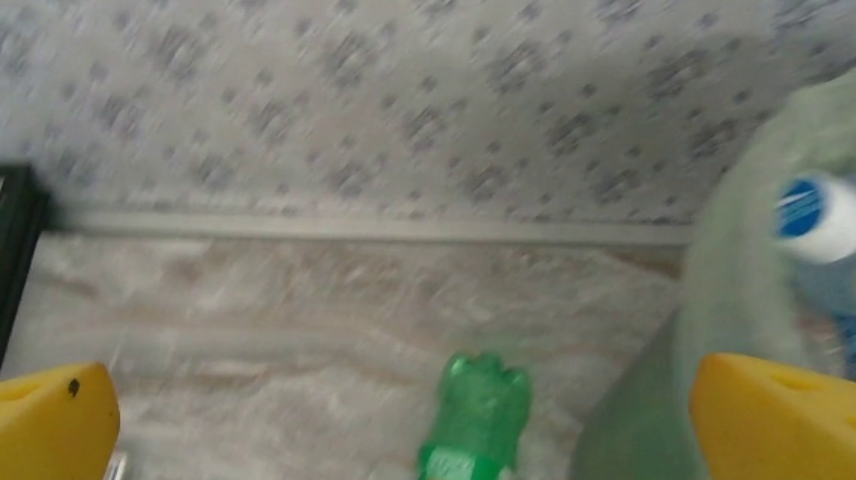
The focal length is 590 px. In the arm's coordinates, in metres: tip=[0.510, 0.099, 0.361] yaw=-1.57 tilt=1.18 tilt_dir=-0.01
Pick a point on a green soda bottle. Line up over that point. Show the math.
Green soda bottle: pixel (467, 453)
Spot straight below the gripper: below the image
Offset right in the image: about 0.048 m
Offset up in the image: about 0.069 m
Image right, in the arm's axes = (cos(yaw), sin(yaw)) = (cos(-1.57), sin(-1.57)) = (0.001, -1.000)
Image up, in the arm's axes = (-sin(yaw), cos(yaw)) = (1.000, 0.001)
Move = offset right * image right + offset up * image up = 0.048 * (0.001, -1.000) + 0.069 * (1.000, 0.001) = (0.069, -0.048) m
Goal = tip + move = (0.510, 0.099) + (0.069, -0.048) = (0.579, 0.051) m
Distance to move = sqrt(0.069^2 + (-0.048)^2) = 0.084 m
Lined up before moving (within 0.02 m)? 0.084 >= 0.02, so no
